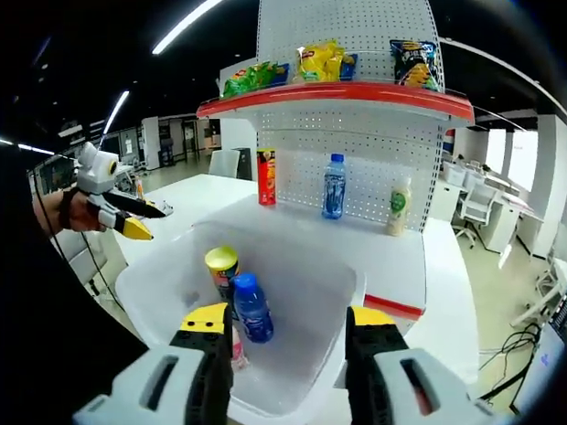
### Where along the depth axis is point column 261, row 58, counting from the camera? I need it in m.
Around 0.616 m

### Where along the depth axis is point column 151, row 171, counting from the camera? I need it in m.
Around 5.922 m

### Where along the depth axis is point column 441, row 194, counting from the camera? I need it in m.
Around 1.752 m

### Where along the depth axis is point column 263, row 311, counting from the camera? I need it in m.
Around 0.339 m

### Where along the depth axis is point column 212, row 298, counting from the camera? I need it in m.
Around 0.501 m

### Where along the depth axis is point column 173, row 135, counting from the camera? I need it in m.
Around 5.895 m

